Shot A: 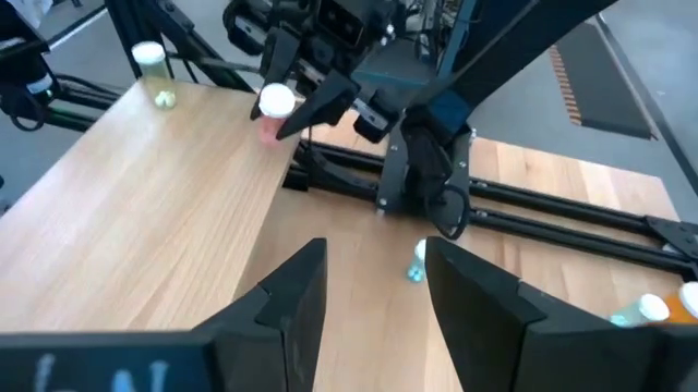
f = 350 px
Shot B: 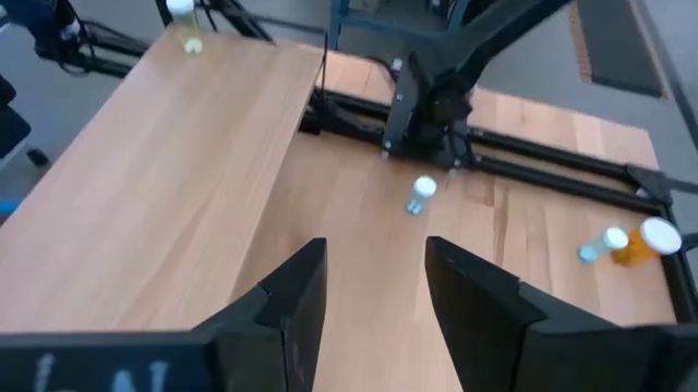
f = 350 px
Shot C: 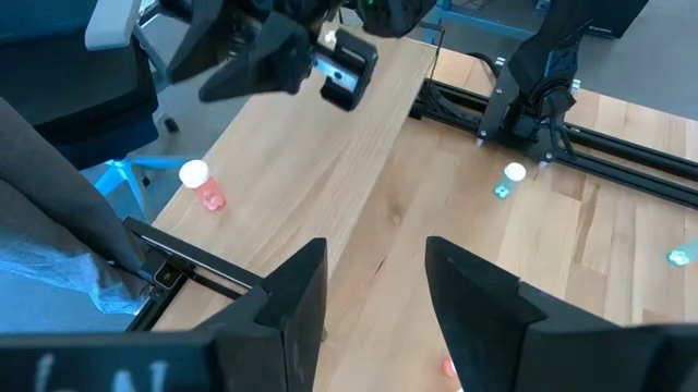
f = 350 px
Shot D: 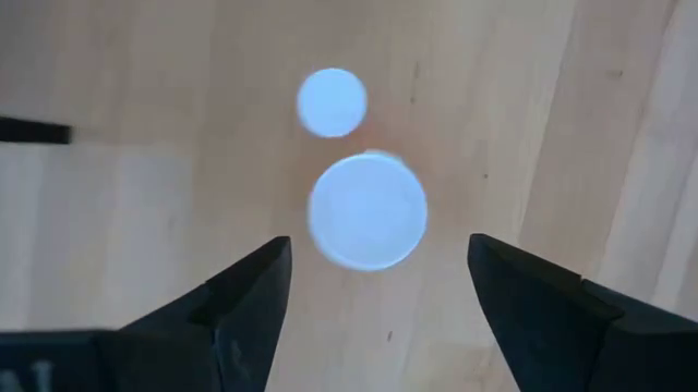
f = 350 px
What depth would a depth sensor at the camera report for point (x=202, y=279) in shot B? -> Looks like 28.0 cm.
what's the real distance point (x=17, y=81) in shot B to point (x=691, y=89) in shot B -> ~378.5 cm
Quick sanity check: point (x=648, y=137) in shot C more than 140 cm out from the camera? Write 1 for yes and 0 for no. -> 0
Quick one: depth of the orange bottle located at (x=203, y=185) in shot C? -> Roughly 34.0 cm from the viewpoint.
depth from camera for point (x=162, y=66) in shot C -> It's roughly 109.8 cm from the lens.
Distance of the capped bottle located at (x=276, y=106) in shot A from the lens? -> Somewhere near 28.7 cm.
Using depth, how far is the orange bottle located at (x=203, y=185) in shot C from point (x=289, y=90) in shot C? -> I'd say 13.5 cm.
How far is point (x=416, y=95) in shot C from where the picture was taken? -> 46.1 cm, roughly.
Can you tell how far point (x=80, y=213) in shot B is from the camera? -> Maybe 29.8 cm.
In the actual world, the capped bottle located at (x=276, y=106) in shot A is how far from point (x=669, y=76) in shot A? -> Straight line: 357.4 cm.
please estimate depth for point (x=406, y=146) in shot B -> Close to 53.6 cm.
